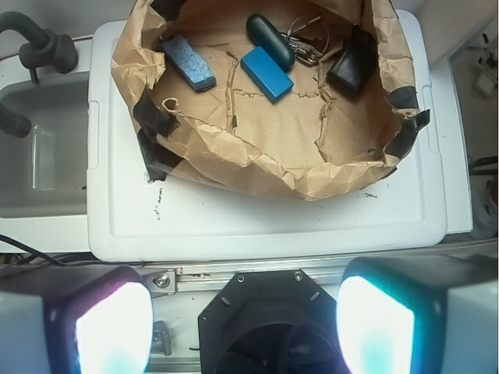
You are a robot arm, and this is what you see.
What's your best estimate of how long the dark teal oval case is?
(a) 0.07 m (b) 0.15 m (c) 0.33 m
a
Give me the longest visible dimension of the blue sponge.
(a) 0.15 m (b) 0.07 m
b
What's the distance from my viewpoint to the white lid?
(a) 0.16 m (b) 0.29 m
b
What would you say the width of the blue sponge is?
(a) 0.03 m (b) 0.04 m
a
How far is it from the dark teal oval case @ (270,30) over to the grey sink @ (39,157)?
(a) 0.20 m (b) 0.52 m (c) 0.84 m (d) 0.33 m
d
